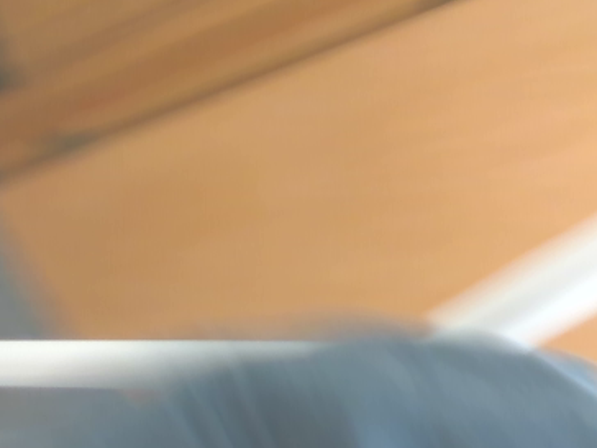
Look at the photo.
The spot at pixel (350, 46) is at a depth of 5.5 feet.
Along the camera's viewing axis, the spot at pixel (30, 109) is 6.5 feet out.
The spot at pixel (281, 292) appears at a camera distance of 5.7 feet.
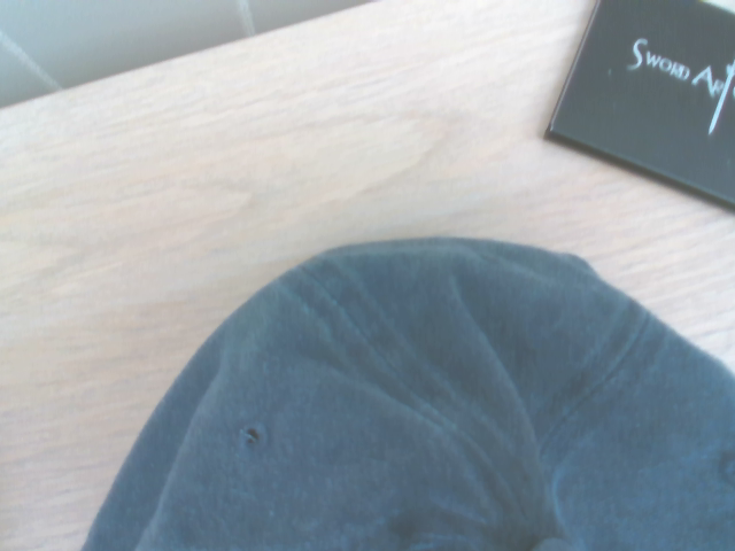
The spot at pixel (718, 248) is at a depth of 0.7 feet.
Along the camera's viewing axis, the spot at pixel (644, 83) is 0.7 feet out.
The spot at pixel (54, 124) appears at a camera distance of 0.7 feet.
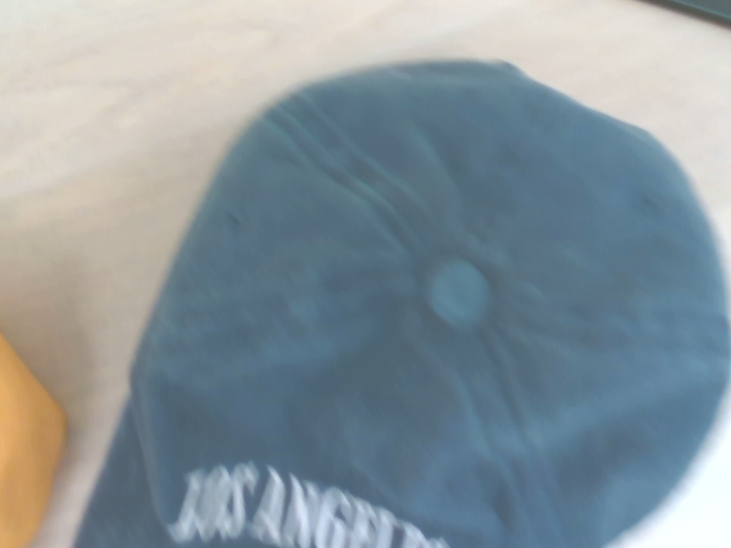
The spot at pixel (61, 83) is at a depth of 1.0 feet.
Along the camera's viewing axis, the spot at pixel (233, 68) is 1.0 feet out.
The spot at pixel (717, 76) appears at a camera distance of 1.0 feet.
